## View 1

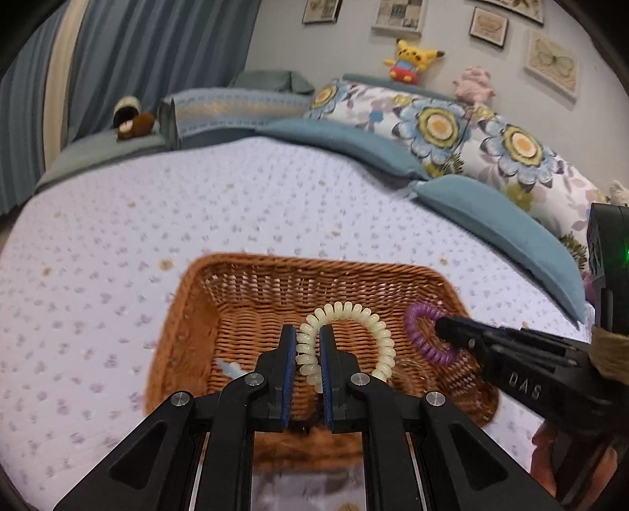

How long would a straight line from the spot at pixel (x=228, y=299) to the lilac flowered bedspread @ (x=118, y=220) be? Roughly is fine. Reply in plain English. Estimated: 30 centimetres.
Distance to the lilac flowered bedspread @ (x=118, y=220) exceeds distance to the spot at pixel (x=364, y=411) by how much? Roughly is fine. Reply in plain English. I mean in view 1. Depth difference is 27 centimetres.
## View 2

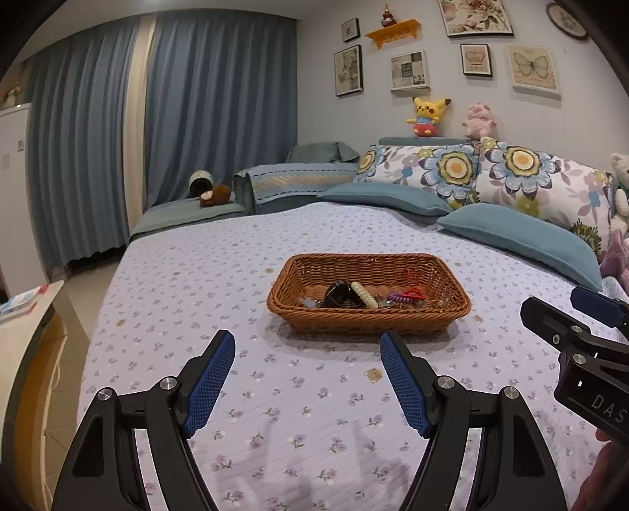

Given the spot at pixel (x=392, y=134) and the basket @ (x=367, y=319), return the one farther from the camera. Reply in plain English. That would be the spot at pixel (x=392, y=134).
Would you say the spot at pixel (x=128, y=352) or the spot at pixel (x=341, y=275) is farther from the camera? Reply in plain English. The spot at pixel (x=341, y=275) sits farther back.
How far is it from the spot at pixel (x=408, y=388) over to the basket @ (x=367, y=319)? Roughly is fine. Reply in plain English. Looks like 21 centimetres.
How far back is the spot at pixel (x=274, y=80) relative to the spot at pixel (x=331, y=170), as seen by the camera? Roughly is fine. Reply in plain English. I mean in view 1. Close to 64 centimetres.
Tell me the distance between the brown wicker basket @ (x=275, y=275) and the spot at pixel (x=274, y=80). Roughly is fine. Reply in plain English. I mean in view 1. roughly 168 centimetres
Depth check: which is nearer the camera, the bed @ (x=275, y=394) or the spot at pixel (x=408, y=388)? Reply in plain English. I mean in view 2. Pretty sure it's the spot at pixel (x=408, y=388).
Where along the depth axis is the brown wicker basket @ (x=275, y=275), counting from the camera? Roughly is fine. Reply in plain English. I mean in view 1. Close to 25 centimetres.
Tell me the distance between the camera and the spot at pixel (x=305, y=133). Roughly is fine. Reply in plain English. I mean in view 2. Around 220 centimetres.
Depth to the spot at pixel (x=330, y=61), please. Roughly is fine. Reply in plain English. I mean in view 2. Approximately 158 centimetres.
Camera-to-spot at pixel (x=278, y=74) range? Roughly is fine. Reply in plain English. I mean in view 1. It's 127 centimetres away.
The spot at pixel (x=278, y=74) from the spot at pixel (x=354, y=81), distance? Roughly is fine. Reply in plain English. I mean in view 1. Close to 69 centimetres.
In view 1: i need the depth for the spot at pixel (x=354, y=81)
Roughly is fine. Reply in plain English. I'd say 92 centimetres.
